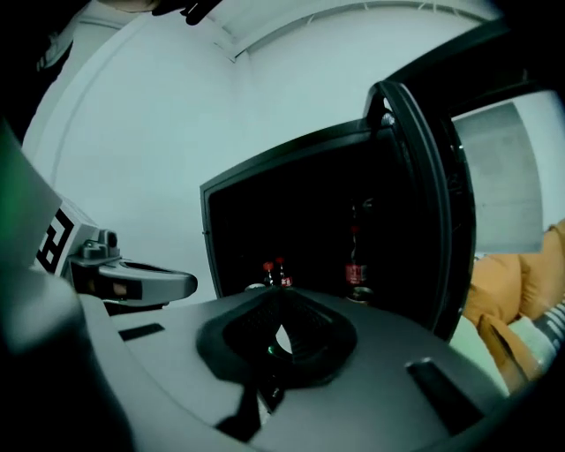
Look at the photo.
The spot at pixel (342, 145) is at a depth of 13.4 cm.
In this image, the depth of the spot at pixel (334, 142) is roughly 13.7 cm.
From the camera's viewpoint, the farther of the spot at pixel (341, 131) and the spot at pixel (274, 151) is the spot at pixel (274, 151).
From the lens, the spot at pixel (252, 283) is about 33.2 cm away.
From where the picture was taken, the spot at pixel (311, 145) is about 15.0 cm away.
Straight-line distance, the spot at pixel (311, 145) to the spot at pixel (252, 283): 33.5 cm.
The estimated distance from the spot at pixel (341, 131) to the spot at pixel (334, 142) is 1.7 cm.
